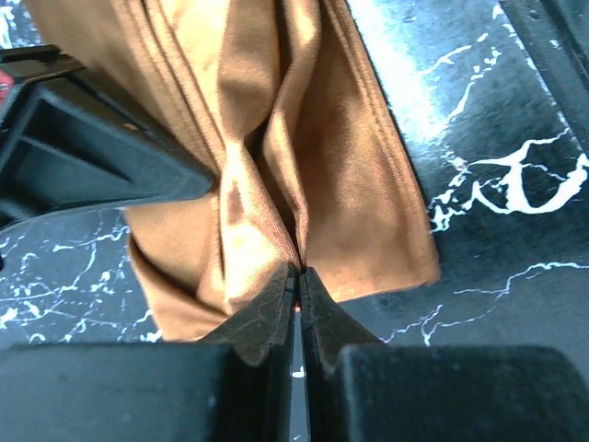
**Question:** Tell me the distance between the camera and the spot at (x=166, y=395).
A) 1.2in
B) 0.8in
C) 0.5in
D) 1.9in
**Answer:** A

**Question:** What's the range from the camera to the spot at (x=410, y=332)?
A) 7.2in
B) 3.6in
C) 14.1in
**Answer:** A

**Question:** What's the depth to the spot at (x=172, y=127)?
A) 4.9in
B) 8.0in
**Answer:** B

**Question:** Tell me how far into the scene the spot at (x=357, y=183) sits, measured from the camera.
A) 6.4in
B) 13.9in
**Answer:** A

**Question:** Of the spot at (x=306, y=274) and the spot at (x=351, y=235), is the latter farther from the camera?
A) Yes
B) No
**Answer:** A

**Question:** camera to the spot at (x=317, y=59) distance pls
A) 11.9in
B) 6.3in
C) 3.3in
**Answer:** B

